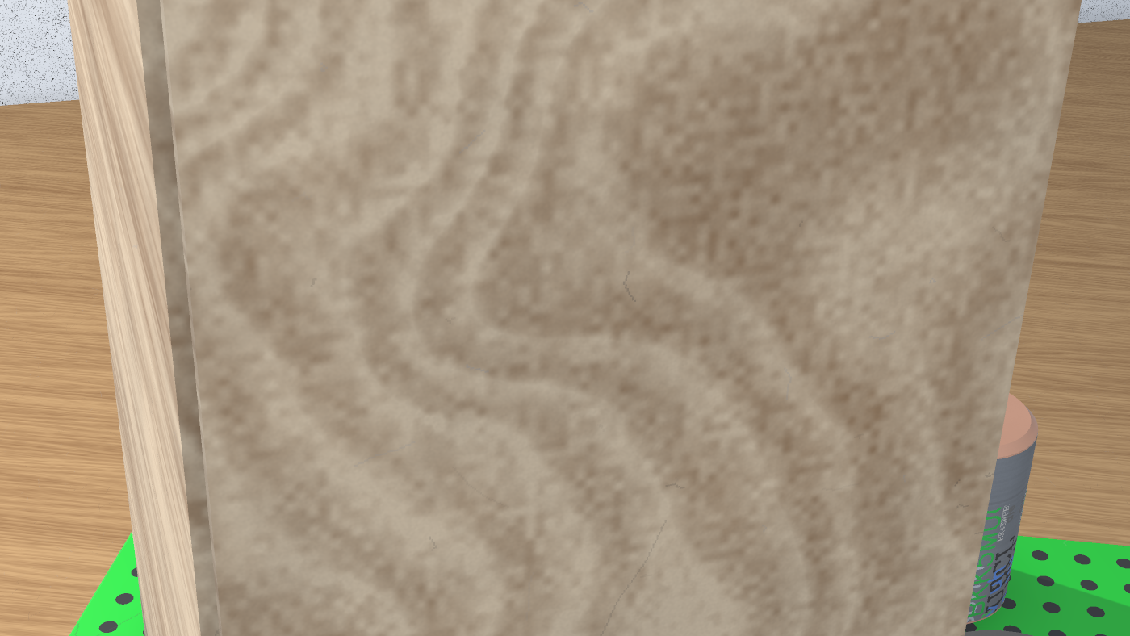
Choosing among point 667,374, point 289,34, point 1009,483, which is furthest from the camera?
point 1009,483

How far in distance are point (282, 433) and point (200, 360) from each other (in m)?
0.02

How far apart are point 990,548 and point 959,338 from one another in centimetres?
51.6

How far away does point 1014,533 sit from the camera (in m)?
0.83

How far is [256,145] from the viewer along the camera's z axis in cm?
26.2

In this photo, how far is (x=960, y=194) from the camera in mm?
313

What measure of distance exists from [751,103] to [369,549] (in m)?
0.11

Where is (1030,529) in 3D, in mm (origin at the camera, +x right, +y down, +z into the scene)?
(698, 317, 2452)

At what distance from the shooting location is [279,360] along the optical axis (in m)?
0.28

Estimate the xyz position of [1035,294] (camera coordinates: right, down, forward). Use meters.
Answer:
(0.899, -0.044, 3.122)

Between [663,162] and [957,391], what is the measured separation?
0.298 ft

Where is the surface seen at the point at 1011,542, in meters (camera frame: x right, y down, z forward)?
(0.226, 0.114, 0.828)

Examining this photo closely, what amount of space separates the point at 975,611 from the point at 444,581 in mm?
577

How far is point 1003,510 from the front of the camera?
0.81m

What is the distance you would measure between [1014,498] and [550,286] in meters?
0.57

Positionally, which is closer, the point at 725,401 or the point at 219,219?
the point at 219,219

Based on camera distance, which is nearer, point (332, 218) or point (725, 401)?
point (332, 218)

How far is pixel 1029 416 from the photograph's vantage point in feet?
2.67

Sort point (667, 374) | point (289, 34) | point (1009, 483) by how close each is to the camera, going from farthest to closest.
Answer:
point (1009, 483)
point (667, 374)
point (289, 34)

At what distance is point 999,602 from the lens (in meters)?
0.84

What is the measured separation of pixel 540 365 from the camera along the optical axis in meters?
0.30

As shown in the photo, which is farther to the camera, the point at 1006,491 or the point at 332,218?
the point at 1006,491

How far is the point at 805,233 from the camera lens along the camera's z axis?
1.002 feet
